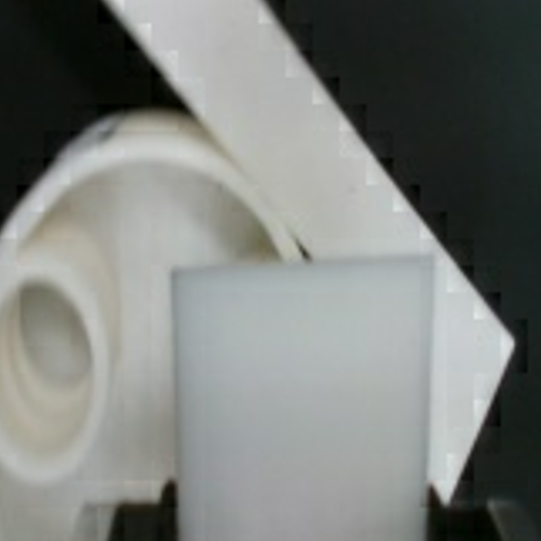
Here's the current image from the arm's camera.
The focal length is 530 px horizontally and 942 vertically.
Let me check the distance from the surface at (243,337) to the surface at (8,85).
a. 4.0 inches b. 1.8 inches c. 8.7 inches

a

How far from the camera would you say the surface at (367,438) is?
a. 1.7 inches b. 3.1 inches c. 5.8 inches d. 10.9 inches

b

Depth estimate for the surface at (475,478), please.
a. 19.4 inches b. 31.6 inches c. 7.3 inches d. 11.9 inches

c

Say how far the surface at (85,310) is from the surface at (475,478).
a. 5.3 inches b. 9.5 inches

a

For this image, is the surface at (304,216) less than 2 inches away from the camera?
a. Yes b. No

b

Which of the surface at (85,310) and the surface at (243,337) is the camera farther from?
a. the surface at (243,337) b. the surface at (85,310)

b

